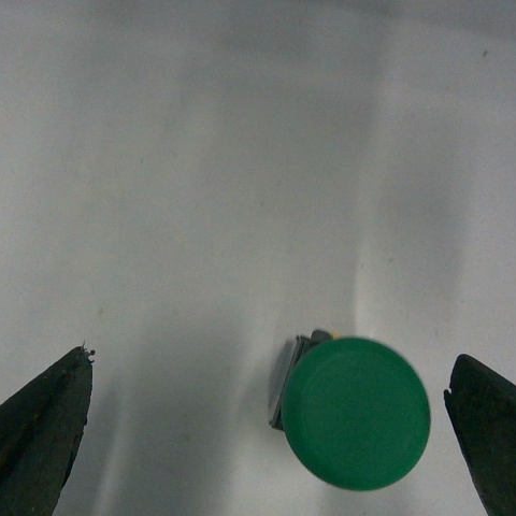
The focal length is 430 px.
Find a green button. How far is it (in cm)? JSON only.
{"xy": [356, 413], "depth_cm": 10.6}
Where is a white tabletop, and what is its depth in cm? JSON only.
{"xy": [145, 161], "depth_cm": 20.9}
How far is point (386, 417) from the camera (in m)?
0.106
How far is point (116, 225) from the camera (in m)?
0.202
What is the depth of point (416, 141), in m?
0.213
